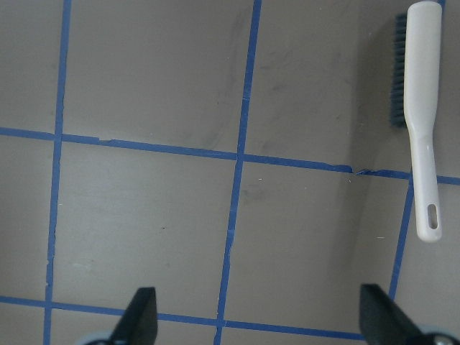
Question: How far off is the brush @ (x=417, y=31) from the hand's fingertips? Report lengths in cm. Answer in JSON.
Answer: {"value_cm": 37.3}

